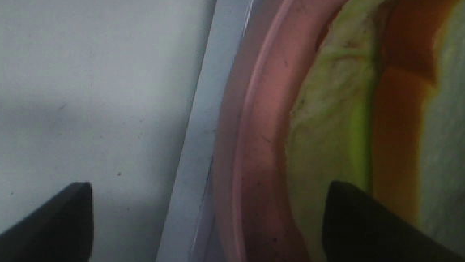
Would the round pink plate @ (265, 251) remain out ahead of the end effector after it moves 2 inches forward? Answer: no
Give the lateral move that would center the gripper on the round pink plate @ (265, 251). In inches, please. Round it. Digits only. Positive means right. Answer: 1
